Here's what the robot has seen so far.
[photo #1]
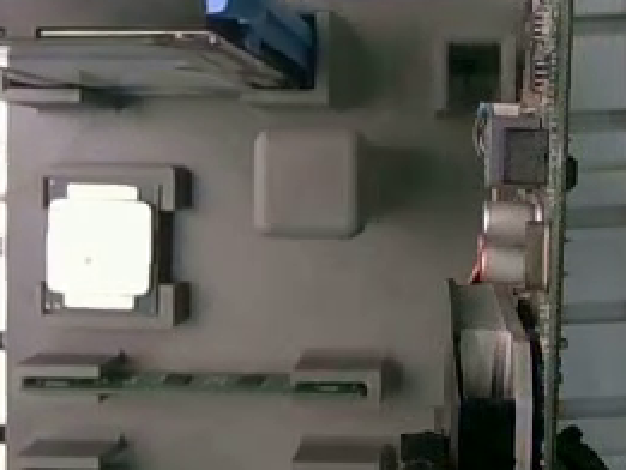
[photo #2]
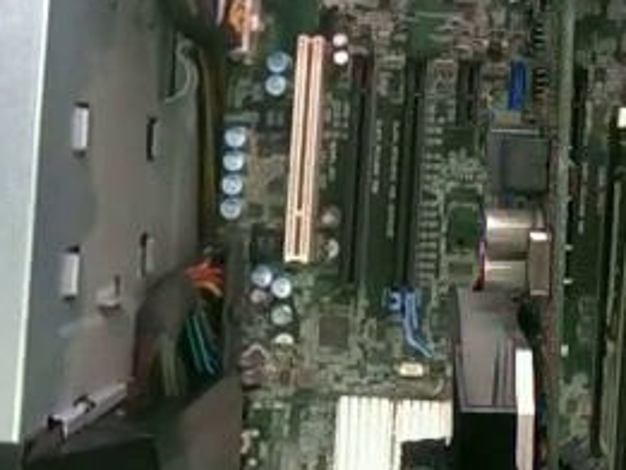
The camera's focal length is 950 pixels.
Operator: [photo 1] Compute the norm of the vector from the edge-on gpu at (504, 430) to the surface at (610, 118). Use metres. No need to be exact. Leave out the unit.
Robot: 0.28
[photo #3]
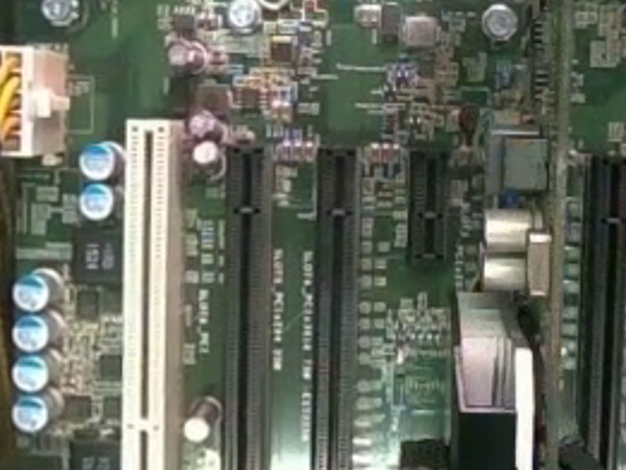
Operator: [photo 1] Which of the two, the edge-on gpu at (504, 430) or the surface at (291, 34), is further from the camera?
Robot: surface at (291, 34)
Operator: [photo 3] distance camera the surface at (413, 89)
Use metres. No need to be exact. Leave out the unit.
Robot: 0.21
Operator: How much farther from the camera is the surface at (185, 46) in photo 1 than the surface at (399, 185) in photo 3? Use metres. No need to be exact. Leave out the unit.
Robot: 0.04
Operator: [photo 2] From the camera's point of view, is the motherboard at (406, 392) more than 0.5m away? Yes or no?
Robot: No
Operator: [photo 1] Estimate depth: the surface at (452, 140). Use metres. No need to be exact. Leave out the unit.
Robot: 0.38
